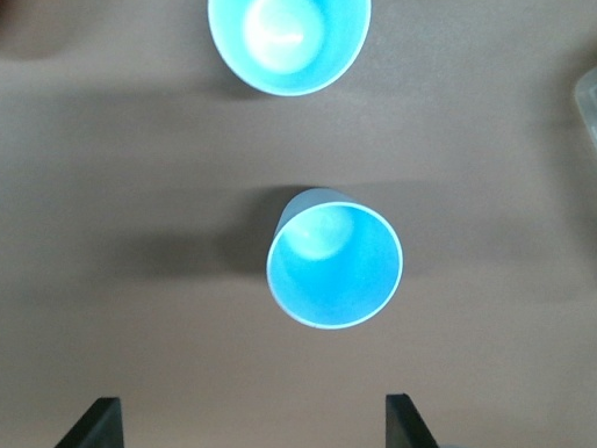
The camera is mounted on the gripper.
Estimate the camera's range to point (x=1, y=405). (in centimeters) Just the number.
35.6
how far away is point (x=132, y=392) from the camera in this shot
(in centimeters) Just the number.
36.1
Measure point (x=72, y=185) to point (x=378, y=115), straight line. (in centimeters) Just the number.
21.8
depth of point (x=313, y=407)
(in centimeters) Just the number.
37.7
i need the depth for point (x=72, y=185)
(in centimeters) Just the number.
31.0
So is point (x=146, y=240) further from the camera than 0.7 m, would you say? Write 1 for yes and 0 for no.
0
